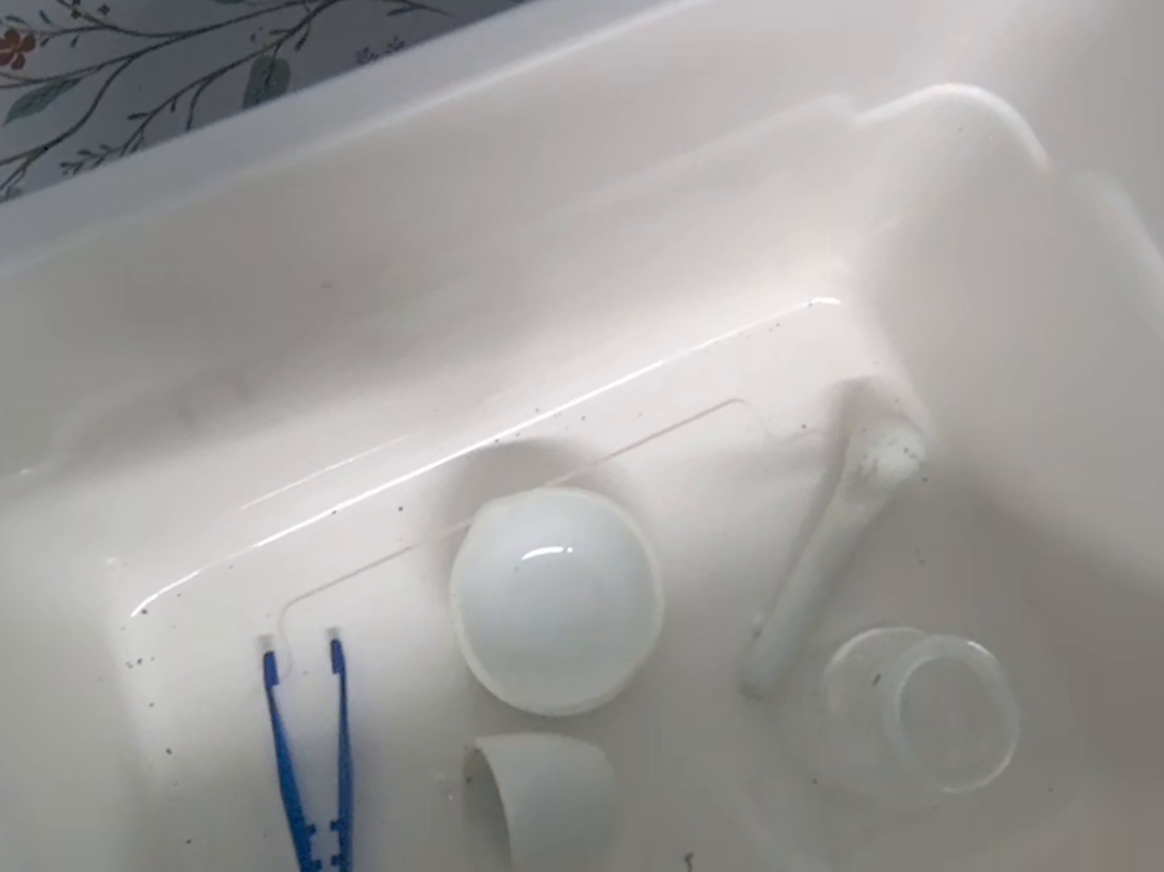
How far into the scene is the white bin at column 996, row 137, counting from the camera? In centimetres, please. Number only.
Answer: 25.8
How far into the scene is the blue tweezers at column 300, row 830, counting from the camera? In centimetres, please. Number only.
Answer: 30.4
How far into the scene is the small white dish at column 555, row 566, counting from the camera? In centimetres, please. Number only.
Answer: 31.7
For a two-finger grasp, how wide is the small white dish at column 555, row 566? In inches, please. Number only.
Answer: 2.7
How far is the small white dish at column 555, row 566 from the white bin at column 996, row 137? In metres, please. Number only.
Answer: 0.169
